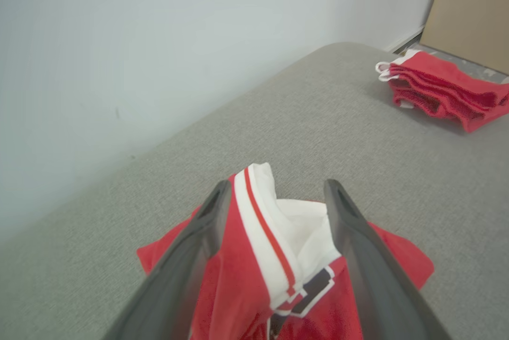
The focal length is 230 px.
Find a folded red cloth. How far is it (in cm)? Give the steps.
Position in the image: (445, 89)
Edge pixels: (375, 65), (506, 114)
Span in pixels = sqrt((506 - 375)**2 + (114 - 65)**2) = 140 px
Physical span ~ 17.5 cm
Depth = focal length * physical span / span in pixels = 230 * 17.5 / 140 = 28.8 cm
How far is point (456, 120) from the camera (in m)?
0.30
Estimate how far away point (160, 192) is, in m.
0.27
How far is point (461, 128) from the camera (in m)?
0.30
